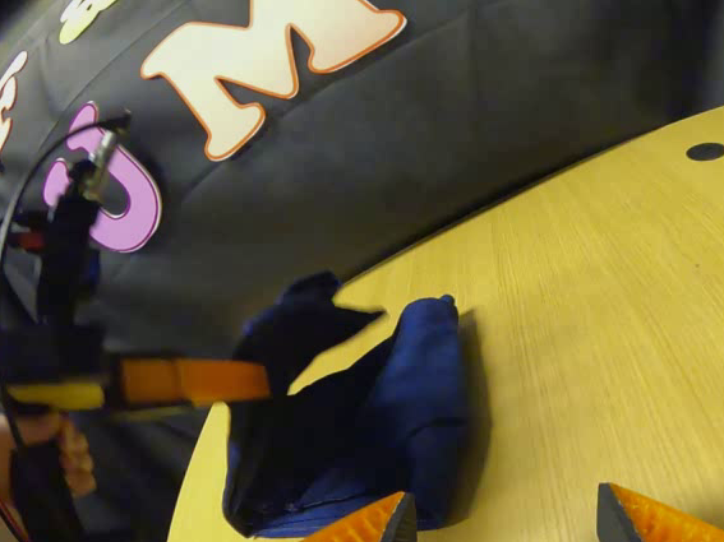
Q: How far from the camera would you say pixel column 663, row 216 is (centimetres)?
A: 35.3 cm
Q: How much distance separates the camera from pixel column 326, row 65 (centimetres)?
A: 55.5 cm
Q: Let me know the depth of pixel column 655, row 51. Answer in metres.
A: 0.432 m
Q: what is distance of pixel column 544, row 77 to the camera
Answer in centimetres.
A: 50.9 cm
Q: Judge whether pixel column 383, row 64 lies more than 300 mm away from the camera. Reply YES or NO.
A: YES
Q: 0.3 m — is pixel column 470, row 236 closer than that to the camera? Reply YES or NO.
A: NO
